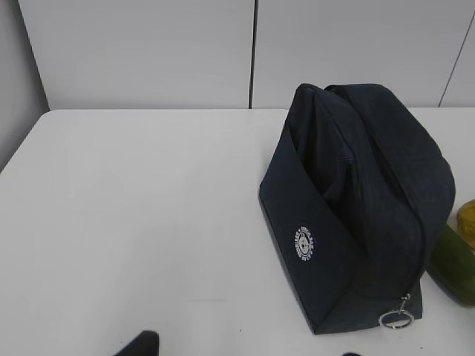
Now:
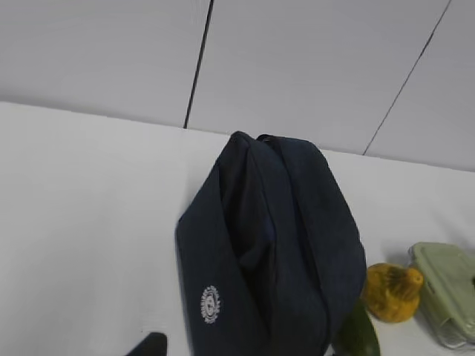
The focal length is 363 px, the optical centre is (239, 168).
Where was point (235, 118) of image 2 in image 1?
hidden
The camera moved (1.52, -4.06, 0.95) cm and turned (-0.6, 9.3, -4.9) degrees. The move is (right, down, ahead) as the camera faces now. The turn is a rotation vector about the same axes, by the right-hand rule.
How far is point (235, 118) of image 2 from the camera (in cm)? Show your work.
In image 1: hidden, so can't triangulate
Depth by eye ≈ 58.3 cm
